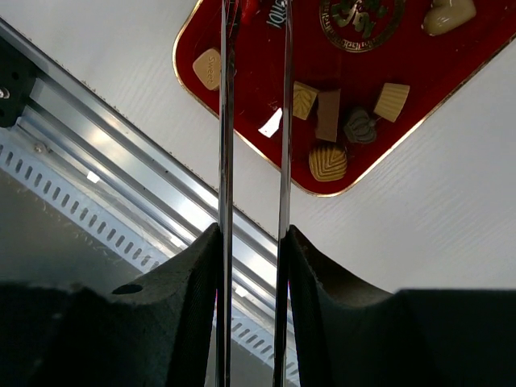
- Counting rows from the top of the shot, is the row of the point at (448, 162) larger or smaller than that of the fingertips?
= smaller
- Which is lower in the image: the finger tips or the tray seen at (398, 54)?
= the finger tips
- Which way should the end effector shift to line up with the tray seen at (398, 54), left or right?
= right
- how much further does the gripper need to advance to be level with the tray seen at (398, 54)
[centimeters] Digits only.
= 13.0
